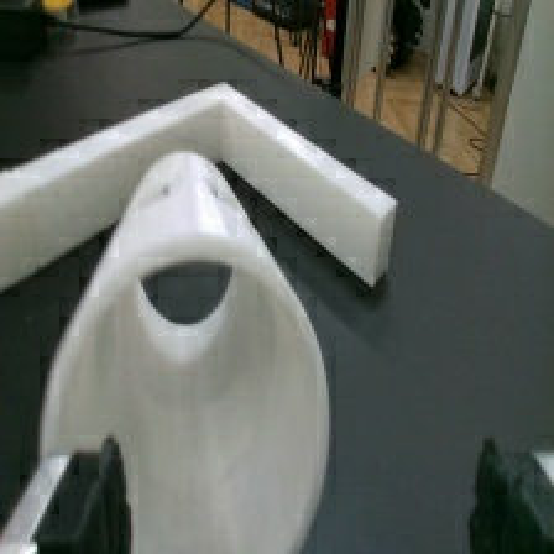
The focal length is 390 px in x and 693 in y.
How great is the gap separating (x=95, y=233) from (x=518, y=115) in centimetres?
183.5

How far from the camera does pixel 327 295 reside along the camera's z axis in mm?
258

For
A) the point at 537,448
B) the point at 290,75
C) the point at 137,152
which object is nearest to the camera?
the point at 537,448

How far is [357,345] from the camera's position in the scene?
235 millimetres

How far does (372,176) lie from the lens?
0.358m

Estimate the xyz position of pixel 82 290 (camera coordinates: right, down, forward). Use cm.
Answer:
(-11.9, 0.6, 23.6)

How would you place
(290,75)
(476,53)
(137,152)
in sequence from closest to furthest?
1. (137,152)
2. (290,75)
3. (476,53)

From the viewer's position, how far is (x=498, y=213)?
34.1 centimetres

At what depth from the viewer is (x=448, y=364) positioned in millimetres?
233

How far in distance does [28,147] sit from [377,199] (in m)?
0.283

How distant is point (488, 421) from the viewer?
21.2cm

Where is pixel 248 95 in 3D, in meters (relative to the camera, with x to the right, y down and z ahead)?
(-0.036, -0.112, 0.438)

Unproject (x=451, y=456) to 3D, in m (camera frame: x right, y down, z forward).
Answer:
(0.086, 0.052, 0.198)

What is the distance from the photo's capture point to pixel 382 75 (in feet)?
8.271

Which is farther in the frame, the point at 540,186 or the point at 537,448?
the point at 540,186

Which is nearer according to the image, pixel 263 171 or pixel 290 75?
pixel 263 171

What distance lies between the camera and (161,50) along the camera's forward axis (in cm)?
48.6

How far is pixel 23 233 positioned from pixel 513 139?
6.214ft

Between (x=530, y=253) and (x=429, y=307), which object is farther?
(x=530, y=253)

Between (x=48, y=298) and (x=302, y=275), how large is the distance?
0.156 metres

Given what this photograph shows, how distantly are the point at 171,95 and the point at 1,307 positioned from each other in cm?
22.8

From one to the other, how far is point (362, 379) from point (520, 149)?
5.901ft

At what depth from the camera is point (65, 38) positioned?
1.561 feet
